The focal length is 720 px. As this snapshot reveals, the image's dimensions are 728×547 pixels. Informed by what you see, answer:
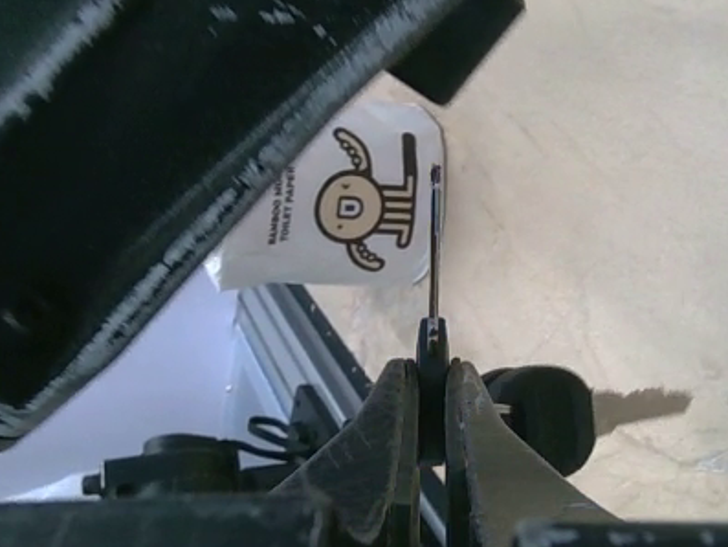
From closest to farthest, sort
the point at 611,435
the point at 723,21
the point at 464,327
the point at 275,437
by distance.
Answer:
the point at 723,21 → the point at 611,435 → the point at 464,327 → the point at 275,437

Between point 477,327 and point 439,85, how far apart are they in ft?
0.89

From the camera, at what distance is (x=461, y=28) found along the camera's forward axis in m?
0.08

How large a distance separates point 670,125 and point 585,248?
5.9 cm

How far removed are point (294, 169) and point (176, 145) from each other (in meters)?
0.27

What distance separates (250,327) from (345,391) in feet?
0.72

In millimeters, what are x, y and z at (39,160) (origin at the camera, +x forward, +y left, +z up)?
(82, 35, 12)

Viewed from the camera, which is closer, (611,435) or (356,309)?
(611,435)

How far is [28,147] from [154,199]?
14 mm

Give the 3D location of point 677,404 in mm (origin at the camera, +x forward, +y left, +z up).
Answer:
(237, -108, -45)

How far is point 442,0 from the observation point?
0.08 metres

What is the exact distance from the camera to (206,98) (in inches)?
3.15

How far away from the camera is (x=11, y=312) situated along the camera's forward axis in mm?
90

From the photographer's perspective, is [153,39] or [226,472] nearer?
[153,39]

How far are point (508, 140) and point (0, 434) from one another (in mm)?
280

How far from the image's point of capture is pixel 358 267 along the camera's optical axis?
1.239 ft

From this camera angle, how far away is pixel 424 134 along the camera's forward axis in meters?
0.38

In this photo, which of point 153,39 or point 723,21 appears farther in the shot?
point 723,21

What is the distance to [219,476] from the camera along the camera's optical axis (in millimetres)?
424

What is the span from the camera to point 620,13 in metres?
0.27

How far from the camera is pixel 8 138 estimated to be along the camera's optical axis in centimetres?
8.0

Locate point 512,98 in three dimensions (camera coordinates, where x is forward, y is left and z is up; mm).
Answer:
(330, -69, 81)

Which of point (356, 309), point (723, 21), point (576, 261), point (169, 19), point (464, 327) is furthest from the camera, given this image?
point (356, 309)
